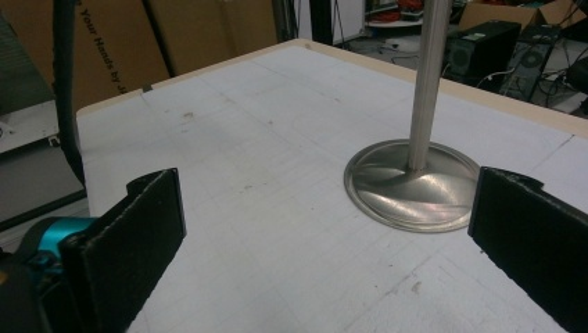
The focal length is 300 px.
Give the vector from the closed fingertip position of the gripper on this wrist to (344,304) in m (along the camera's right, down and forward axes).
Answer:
(0.030, 0.098, 0.115)

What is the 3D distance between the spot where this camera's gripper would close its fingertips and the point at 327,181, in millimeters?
229

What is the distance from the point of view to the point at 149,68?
5.565 feet

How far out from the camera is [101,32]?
149.5 centimetres

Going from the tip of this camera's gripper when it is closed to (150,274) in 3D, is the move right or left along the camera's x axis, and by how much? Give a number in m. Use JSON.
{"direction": "left", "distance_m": 0.042}

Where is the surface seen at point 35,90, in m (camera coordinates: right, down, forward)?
(-1.914, -0.557, 2.217)

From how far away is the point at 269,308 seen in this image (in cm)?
23.2

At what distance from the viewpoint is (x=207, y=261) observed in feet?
0.898

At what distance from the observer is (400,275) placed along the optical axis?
24.0cm

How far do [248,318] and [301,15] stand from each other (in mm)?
1777

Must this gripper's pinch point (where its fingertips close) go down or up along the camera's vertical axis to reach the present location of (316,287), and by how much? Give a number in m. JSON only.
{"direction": "down", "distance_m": 0.091}

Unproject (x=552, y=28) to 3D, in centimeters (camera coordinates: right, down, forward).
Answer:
(133.5, -70.9, 154.6)

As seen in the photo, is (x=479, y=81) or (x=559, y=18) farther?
(x=559, y=18)

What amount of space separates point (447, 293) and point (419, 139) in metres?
0.137

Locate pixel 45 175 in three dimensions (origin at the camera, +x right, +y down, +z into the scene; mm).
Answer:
(-1313, 50, 1579)

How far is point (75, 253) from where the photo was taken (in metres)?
0.050

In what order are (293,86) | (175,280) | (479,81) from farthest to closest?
(479,81), (293,86), (175,280)

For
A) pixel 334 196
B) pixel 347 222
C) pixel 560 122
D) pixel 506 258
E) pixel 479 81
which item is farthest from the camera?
pixel 479 81

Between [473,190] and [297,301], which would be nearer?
[297,301]

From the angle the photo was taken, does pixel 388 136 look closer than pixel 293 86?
Yes

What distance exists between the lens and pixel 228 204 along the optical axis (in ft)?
1.080

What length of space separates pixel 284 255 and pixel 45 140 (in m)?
2.278

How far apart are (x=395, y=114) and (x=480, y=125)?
0.107m

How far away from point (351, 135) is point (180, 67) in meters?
1.632

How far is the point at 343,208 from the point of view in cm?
30.4

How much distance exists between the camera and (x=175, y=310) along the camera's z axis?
0.788ft

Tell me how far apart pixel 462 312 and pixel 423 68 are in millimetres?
190
